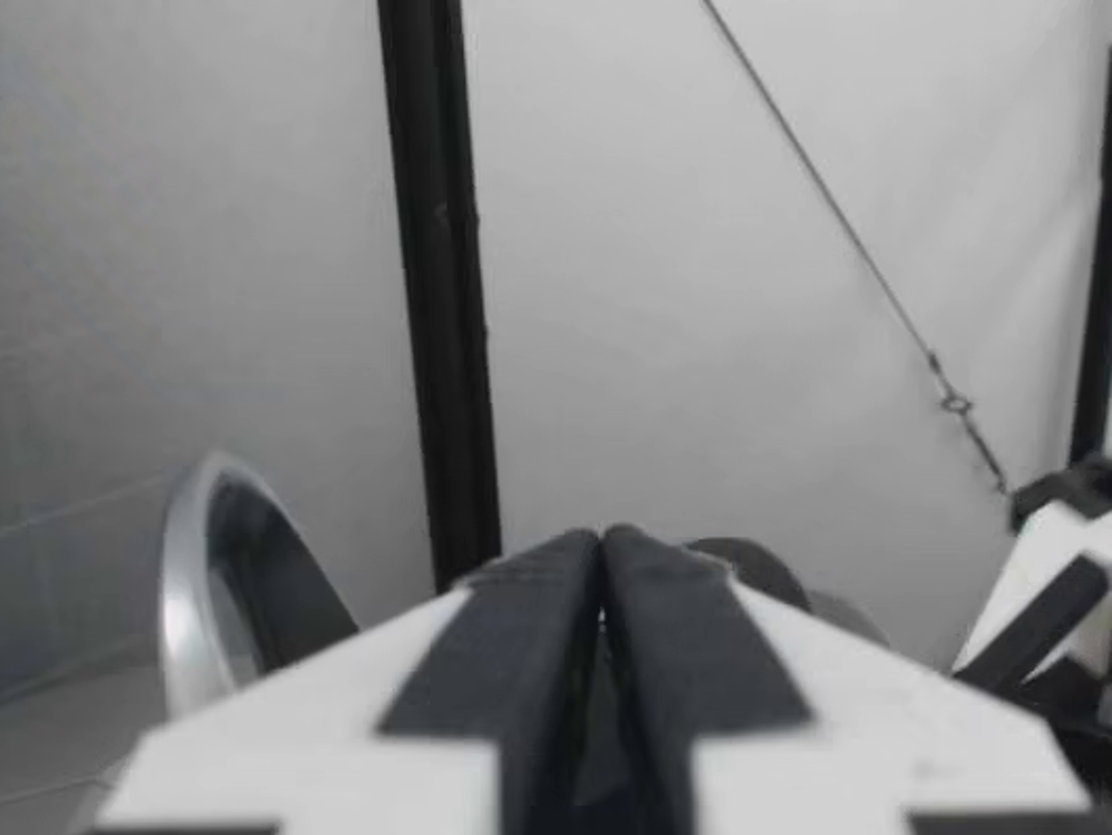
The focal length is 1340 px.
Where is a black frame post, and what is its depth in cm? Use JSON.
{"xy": [435, 319], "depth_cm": 44.2}
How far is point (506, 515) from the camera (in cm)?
49.5
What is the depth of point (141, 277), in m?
0.375
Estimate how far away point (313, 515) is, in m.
0.441
